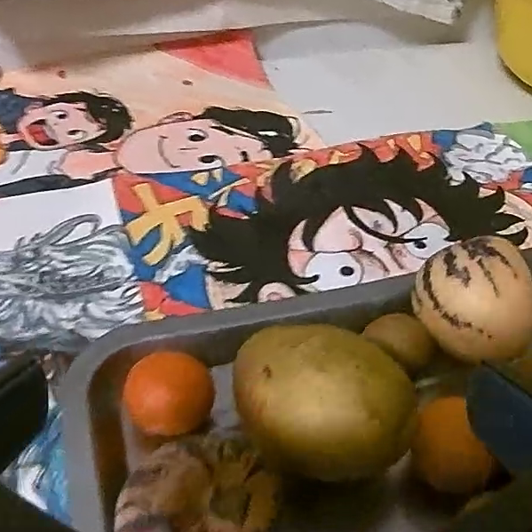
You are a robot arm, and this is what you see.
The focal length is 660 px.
Determine whether the yellow-green fruit at (x=328, y=404) is narrower than 3 cm. (yes/no)
no
